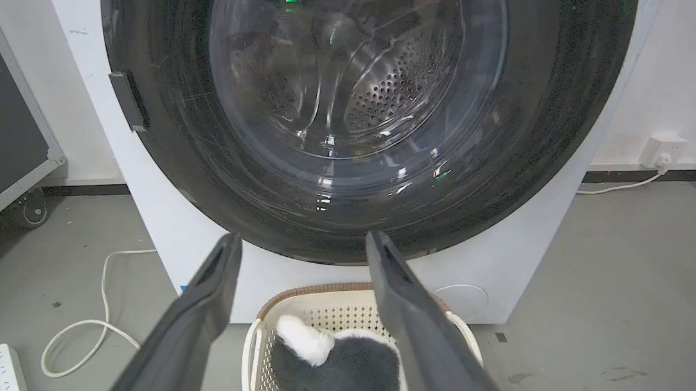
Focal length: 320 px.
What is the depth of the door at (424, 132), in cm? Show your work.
Real span ≈ 47.4 cm
Opposite edges: (138, 132), (587, 132)
Span in the image = 587 − 138 = 449 px
Distance = focal length × real span ÷ span in the image = 320 × 47.4 ÷ 449 = 33.8 cm
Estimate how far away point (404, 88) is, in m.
0.372
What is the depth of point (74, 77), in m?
0.880
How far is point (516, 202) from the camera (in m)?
0.358
